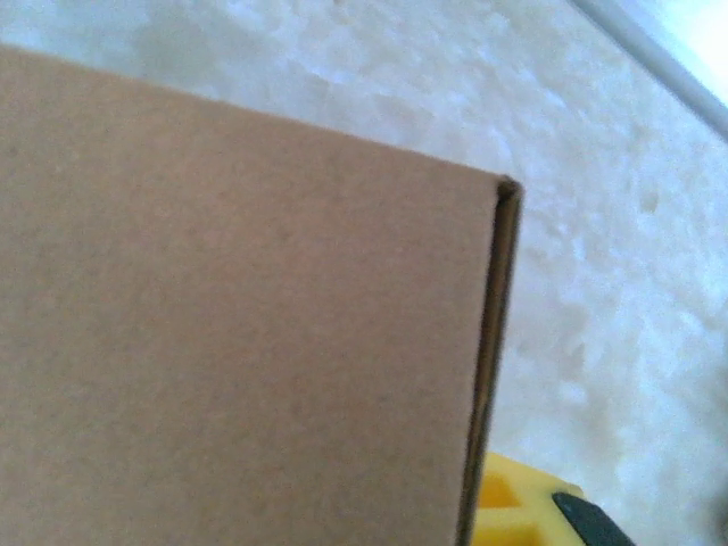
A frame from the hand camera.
Query: Which is farther out, the spot at pixel (705, 481) or the paper box seen at (228, 319)?
Result: the spot at pixel (705, 481)
Query: What's the as-the-crow-flies distance from the paper box seen at (228, 319) to the spot at pixel (705, 481)? I need it in millimetres.
Result: 293 millimetres
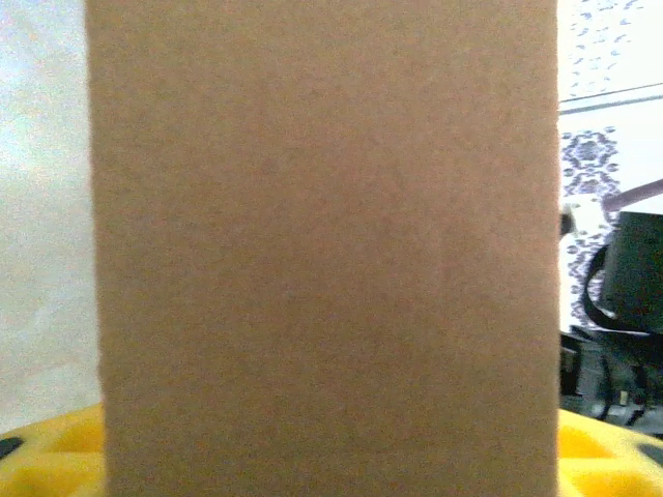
Query: Which is farther out, the spot at pixel (29, 349) or the cardboard panel seen at (321, 249)?
Result: the spot at pixel (29, 349)
Query: What's the as-the-crow-flies distance from the spot at pixel (86, 441) to the cardboard panel seen at (321, 249)? I need it in millimetres.
Result: 56 millimetres
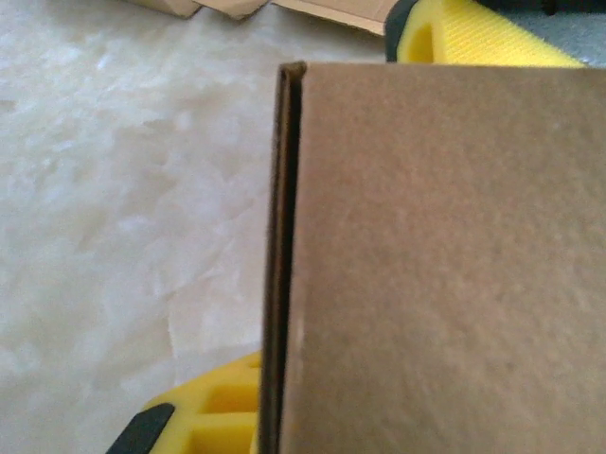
Query: Which is farther out, the cardboard panel seen at (445, 265) or the spot at pixel (187, 100)?
Result: the spot at pixel (187, 100)
Query: What's the as-the-crow-flies distance from the spot at pixel (546, 44) to the cardboard panel seen at (445, 265)? I need it in millimetres.
Result: 80 millimetres
